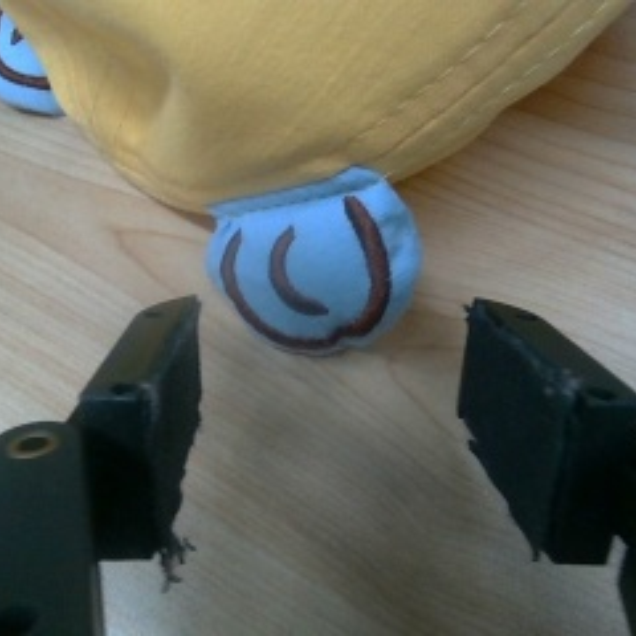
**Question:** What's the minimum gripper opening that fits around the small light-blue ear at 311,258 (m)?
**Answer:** 0.041 m

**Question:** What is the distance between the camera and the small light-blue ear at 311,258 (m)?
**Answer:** 0.106 m

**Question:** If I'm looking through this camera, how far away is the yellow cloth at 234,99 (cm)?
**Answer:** 9.0 cm

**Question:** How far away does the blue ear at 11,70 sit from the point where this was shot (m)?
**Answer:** 0.167 m

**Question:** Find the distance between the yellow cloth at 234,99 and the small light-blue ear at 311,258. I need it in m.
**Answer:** 0.031 m

